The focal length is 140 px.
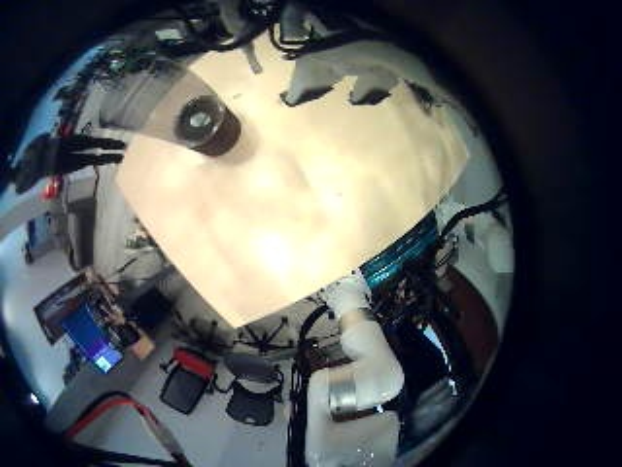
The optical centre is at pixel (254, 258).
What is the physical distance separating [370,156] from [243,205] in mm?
309

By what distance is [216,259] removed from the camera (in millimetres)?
405

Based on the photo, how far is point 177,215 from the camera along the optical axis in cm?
37.9

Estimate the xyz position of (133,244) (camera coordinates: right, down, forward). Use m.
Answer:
(-1.105, -0.135, 1.099)

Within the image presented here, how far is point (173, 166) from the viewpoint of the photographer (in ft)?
1.062

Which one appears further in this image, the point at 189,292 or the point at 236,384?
the point at 189,292

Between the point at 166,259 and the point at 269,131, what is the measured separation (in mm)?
1515

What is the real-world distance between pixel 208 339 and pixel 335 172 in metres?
2.091

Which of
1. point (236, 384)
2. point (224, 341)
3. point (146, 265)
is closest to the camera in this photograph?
point (236, 384)

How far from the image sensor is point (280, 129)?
23.9 cm

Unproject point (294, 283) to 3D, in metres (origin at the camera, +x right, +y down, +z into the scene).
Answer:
(0.110, 0.064, 0.373)

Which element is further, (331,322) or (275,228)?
(331,322)

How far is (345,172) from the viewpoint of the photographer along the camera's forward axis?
0.243 m

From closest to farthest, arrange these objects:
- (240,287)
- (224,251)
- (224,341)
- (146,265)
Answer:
(224,251)
(240,287)
(146,265)
(224,341)

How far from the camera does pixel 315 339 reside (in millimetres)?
1474

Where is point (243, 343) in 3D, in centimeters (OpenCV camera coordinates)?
(-10.7, 99.9, 156.3)

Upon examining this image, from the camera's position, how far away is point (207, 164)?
305mm

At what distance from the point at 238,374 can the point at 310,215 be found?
1.540 m

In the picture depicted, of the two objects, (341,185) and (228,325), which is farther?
(228,325)

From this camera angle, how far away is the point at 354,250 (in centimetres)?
29.9

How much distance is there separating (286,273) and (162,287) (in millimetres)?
1881

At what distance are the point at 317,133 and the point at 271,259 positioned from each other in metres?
0.311

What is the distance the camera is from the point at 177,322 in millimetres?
1912
